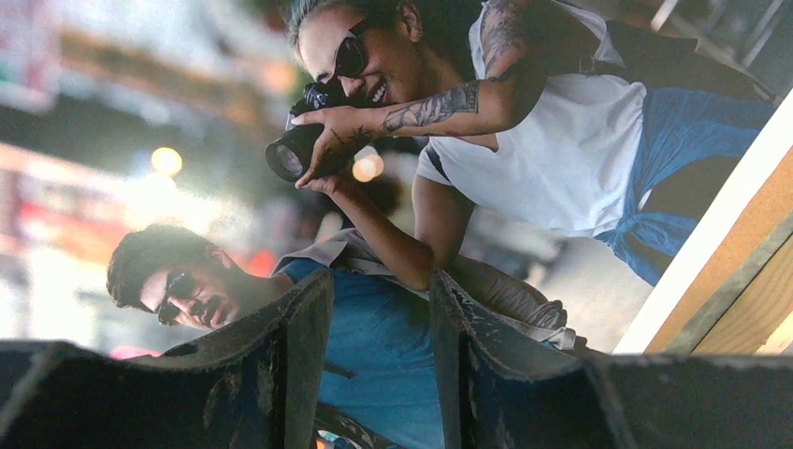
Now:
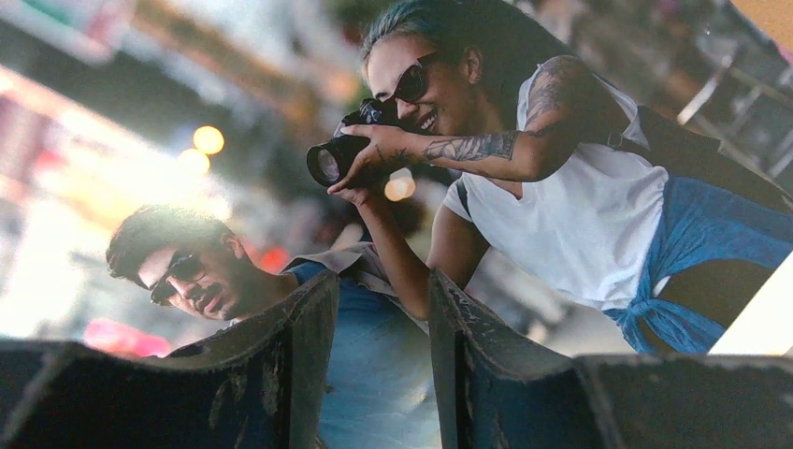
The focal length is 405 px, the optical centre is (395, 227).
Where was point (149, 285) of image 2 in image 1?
[153, 309]
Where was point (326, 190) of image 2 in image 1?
[294, 185]
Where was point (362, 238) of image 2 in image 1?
[343, 226]
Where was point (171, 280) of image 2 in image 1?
[172, 300]
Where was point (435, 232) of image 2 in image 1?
[416, 204]
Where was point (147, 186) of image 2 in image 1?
[124, 217]
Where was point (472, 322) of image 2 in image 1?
on the gripper
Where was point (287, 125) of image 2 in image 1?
[238, 129]
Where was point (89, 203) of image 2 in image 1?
[77, 243]
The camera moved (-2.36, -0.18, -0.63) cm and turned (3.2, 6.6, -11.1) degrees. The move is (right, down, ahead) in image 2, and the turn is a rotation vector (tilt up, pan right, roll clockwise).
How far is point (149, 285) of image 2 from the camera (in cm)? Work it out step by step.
Match in image 1: (153, 309)
Lens distortion: small
With the camera's turn undone = (153, 309) rotated by (-3.2, -6.6, 11.1) degrees = (67, 283)
Shift in x = 67 - 149 = -82 px
Pixels from centre = 67 - 395 = -328 px
Depth = (focal length * move right - pixels from centre * move ahead) / shift = (405 * (-2.36) - (-328) * (-0.63)) / (-82) = (-955.8 - 206.64) / (-82) = -1162.44 / (-82) = 14.2 cm
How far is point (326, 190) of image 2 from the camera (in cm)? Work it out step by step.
Match in image 1: (294, 185)
Lens distortion: small
With the camera's turn undone = (294, 185) rotated by (-3.2, -6.6, 11.1) degrees = (252, 183)
Shift in x = 252 - 326 = -74 px
Pixels from centre = 252 - 395 = -143 px
Depth = (focal length * move right - pixels from centre * move ahead) / shift = (405 * (-2.36) - (-143) * (-0.63)) / (-74) = (-955.8 - 90.09) / (-74) = -1045.89 / (-74) = 14.1 cm
